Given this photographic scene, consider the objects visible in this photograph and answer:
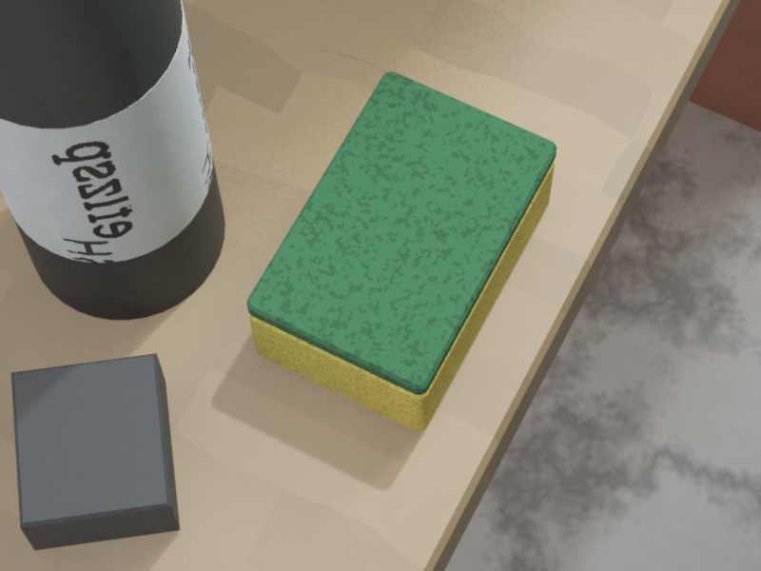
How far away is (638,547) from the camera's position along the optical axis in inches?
55.90

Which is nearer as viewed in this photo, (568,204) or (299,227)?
(299,227)

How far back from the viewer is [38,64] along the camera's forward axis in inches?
16.75

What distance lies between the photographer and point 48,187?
0.478m

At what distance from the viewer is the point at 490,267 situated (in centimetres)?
52.1

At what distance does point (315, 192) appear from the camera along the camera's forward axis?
531 mm

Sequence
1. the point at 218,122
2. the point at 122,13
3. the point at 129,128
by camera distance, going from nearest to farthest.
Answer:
the point at 122,13 → the point at 129,128 → the point at 218,122

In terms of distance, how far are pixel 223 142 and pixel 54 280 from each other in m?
0.073

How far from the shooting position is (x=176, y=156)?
489 mm

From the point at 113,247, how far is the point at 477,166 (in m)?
0.107

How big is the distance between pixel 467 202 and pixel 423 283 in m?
0.028

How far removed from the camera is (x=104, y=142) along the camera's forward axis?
0.459 metres

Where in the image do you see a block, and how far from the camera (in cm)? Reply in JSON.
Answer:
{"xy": [93, 452], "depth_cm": 51.2}

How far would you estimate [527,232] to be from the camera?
55.2 cm

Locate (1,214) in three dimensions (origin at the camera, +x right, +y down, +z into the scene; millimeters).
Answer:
(-116, -22, 569)

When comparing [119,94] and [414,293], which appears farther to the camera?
[414,293]

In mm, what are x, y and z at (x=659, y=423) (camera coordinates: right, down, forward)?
(220, 108, 1462)

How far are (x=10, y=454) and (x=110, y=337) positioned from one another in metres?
0.045
